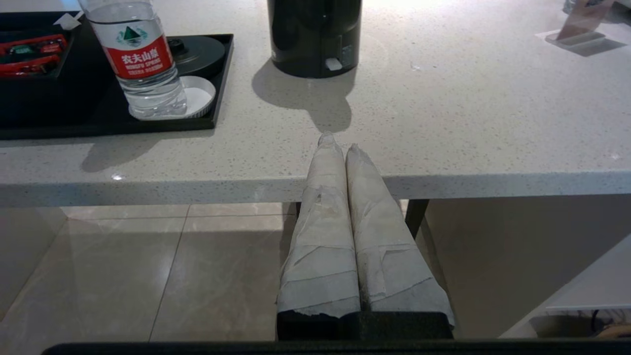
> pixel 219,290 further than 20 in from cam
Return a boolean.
true
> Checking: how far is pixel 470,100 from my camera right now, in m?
0.370 m
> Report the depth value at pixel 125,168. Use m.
0.305 m
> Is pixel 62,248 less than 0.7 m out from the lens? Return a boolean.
false
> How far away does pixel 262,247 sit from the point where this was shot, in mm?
1236 mm
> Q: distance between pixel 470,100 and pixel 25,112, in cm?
49.4 cm
